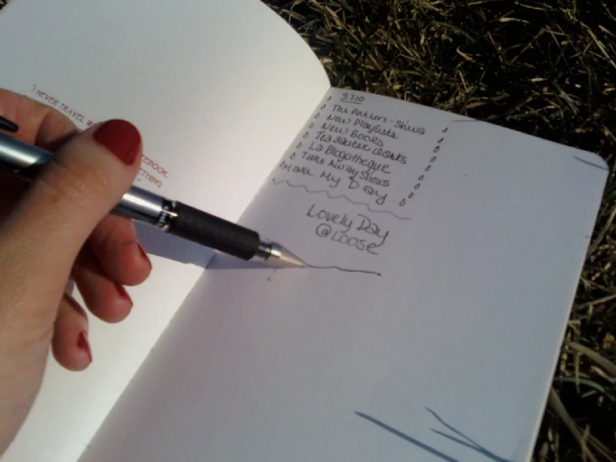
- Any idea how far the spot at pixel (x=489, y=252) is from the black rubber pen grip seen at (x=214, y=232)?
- around 10.0 centimeters
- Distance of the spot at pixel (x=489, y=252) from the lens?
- around 30.0 centimeters
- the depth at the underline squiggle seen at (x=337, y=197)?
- around 32.7 centimeters
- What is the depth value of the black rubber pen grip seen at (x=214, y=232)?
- around 29.4 centimeters
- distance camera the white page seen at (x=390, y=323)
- around 29.1 centimeters
